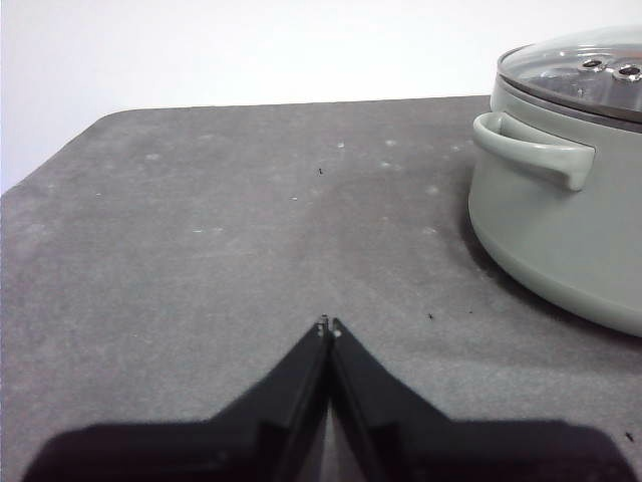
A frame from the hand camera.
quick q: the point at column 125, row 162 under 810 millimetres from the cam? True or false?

true

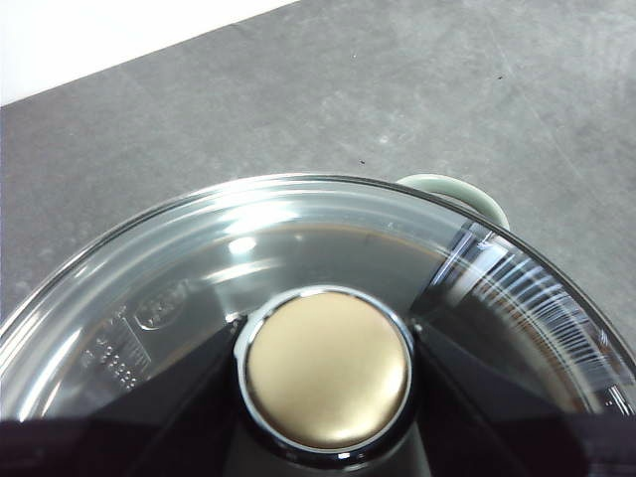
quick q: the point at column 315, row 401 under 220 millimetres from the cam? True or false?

true

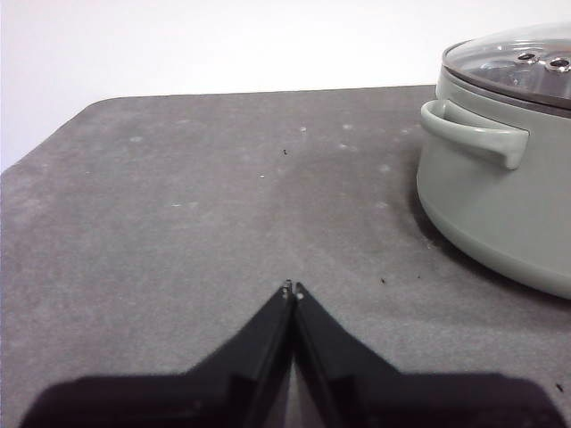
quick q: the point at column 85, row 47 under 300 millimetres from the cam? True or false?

false

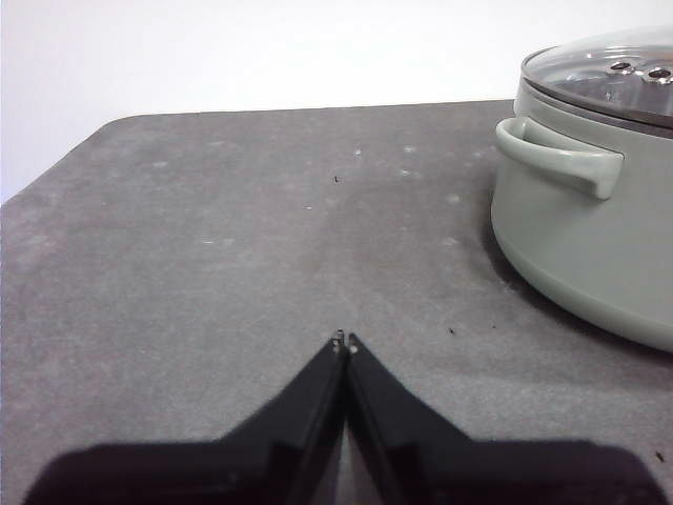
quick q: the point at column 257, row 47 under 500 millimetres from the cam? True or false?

false

